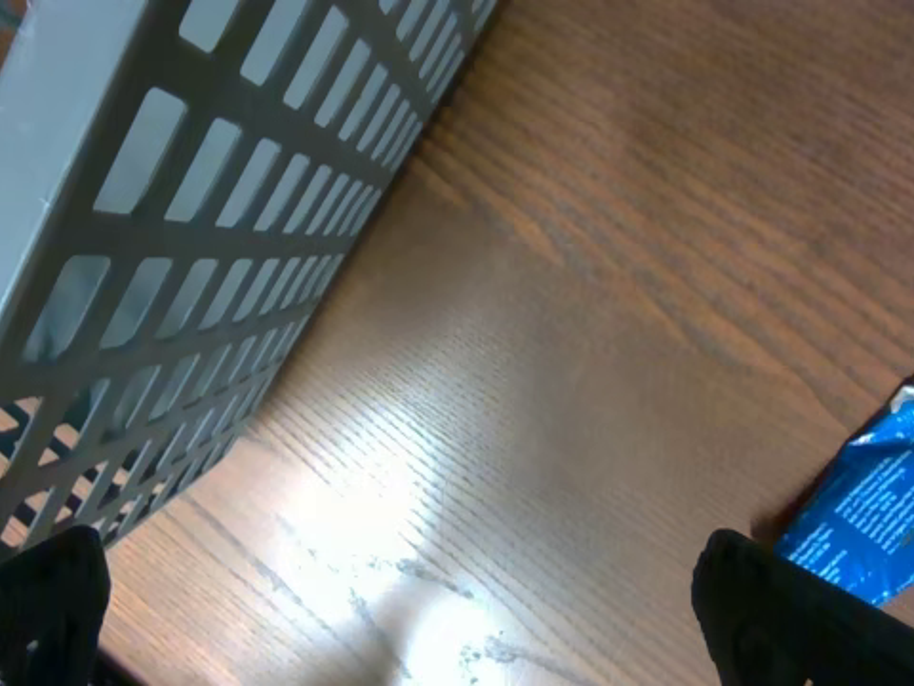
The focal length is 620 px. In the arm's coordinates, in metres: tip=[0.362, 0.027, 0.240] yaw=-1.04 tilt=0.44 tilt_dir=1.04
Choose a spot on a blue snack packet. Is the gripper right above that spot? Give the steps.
Blue snack packet: pixel (907, 504)
Spot straight below the gripper: (500, 374)
Gap right in the picture ≈ 0.184 m
Gap up in the picture ≈ -0.049 m
Picture right, in the arm's axes = (cos(yaw), sin(yaw)) = (cos(-1.04), sin(-1.04)) = (0.506, -0.862)
Picture up, in the arm's axes = (-sin(yaw), cos(yaw)) = (0.862, 0.506)
Move = gap right × picture right + gap up × picture up = 0.184 × (0.506, -0.862) + (-0.049) × (0.862, 0.506) = (0.051, -0.183) m
New position = tip + move = (0.362, 0.027) + (0.051, -0.183) = (0.413, -0.156) m
Distance to move = √(0.051² + (-0.183)²) = 0.190 m
Lined up (within 0.02 m)? 0.190 ≥ 0.02, so no
